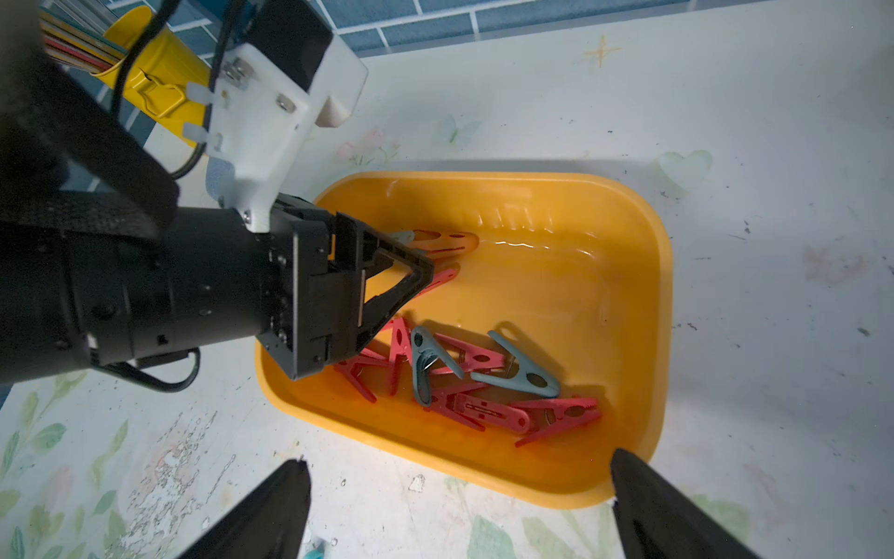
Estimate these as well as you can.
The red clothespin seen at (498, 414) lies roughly 4.7 inches from the fingertips.
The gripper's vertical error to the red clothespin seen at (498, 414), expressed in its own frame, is 2.9 inches down.
